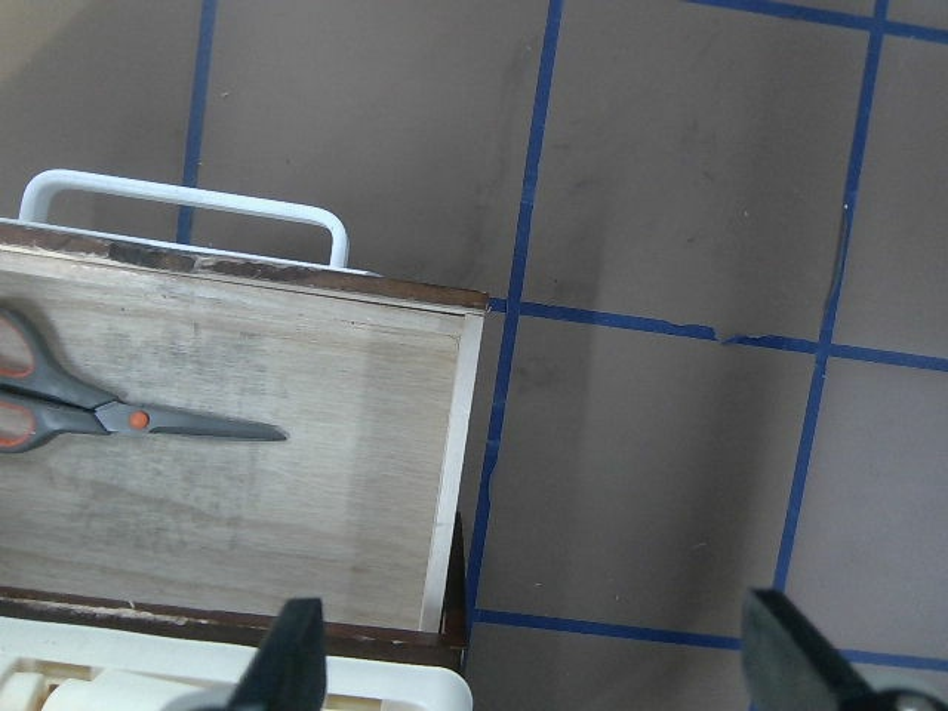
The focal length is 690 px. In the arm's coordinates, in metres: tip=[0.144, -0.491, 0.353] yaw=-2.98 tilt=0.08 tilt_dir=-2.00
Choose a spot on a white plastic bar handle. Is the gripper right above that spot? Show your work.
White plastic bar handle: pixel (48, 184)
Where the gripper would land: (475, 419)
Offset right in the image ≈ -0.219 m
Offset up in the image ≈ 0.145 m
Image right, in the arm's axes = (cos(yaw), sin(yaw)) = (cos(-2.98), sin(-2.98)) = (-0.987, -0.161)
Image up, in the arm's axes = (-sin(yaw), cos(yaw)) = (0.161, -0.987)
Move = offset right × image right + offset up × image up = -0.219 × (-0.987, -0.161) + 0.145 × (0.161, -0.987) = (0.239, -0.108) m
Goal = tip + move = (0.144, -0.491) + (0.239, -0.108) = (0.383, -0.599) m
Length of the move = √(0.239² + (-0.108)²) = 0.262 m
Lined up (within 0.02 m)? 0.262 ≥ 0.02, so no
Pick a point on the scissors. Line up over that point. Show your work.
Scissors: pixel (48, 403)
Where the gripper would land: (475, 419)
Offset right in the image ≈ -0.238 m
Offset up in the image ≈ 0.032 m
Image right, in the arm's axes = (cos(yaw), sin(yaw)) = (cos(-2.98), sin(-2.98)) = (-0.987, -0.161)
Image up, in the arm's axes = (-sin(yaw), cos(yaw)) = (0.161, -0.987)
Move = offset right × image right + offset up × image up = -0.238 × (-0.987, -0.161) + 0.032 × (0.161, -0.987) = (0.240, 0.007) m
Goal = tip + move = (0.144, -0.491) + (0.240, 0.007) = (0.384, -0.484) m
Length of the move = √(0.240² + 0.007²) = 0.240 m
Lined up before the move (within 0.02 m)? 0.240 ≥ 0.02, so no
